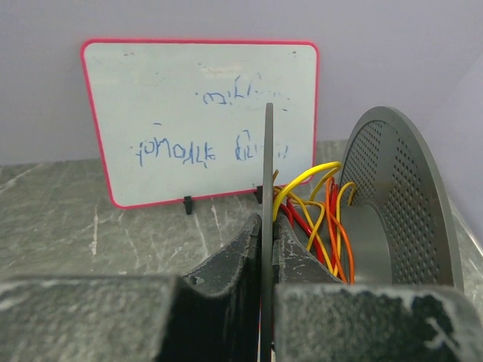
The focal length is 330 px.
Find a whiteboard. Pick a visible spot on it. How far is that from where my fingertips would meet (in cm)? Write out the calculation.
Where the fingertips would meet: pixel (271, 221), depth ≈ 14.9 cm
Whiteboard: pixel (182, 92), depth ≈ 58.4 cm
Forward = object depth − fingertip depth = 58.4 − 14.9 = 43.5 cm
Right of the fingertips ≈ -17.8 cm
Down from the fingertips ≈ -18.1 cm
Distance = √(forward² + right² + down²) = √(43.5² + (-17.8)² + (-18.1)²) = 50.4 cm
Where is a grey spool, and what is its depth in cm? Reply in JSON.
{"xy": [397, 222], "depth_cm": 16.1}
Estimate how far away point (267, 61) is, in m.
0.618
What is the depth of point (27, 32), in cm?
48.2
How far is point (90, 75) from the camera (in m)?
0.526
